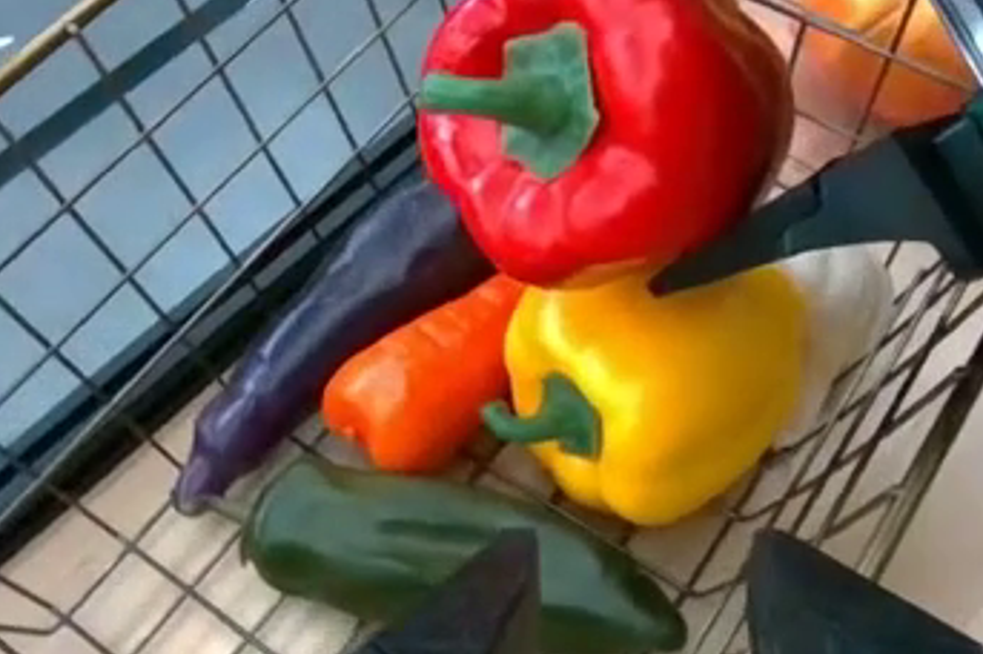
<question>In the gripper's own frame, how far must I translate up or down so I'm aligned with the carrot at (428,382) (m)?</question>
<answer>For the arm to point straight at the carrot at (428,382), its up/down shift in the tool frame is 0.027 m down.</answer>
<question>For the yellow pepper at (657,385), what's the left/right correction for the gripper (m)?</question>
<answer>Taken left-right from the claw, the yellow pepper at (657,385) is located 0.017 m right.</answer>
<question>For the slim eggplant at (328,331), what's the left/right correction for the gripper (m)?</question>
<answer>Taken left-right from the claw, the slim eggplant at (328,331) is located 0.080 m left.</answer>
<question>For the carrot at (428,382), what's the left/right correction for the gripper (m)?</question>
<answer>Taken left-right from the claw, the carrot at (428,382) is located 0.046 m left.</answer>
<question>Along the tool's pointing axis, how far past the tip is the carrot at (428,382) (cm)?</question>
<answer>The remaining forward travel before the fingers are even with the carrot at (428,382) is 16.5 cm.</answer>
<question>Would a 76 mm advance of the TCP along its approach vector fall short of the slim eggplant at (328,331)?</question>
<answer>Yes</answer>
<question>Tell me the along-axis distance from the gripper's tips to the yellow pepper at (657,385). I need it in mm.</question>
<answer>The yellow pepper at (657,385) lies ahead of the gripper tips, along the gripper axis, by 127 mm.</answer>
